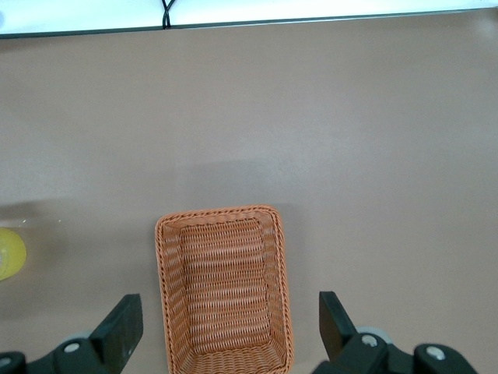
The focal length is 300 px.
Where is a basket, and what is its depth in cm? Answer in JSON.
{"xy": [222, 261], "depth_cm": 63.8}
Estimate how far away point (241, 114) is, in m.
0.641
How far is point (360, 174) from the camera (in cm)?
64.9
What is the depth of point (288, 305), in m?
0.589
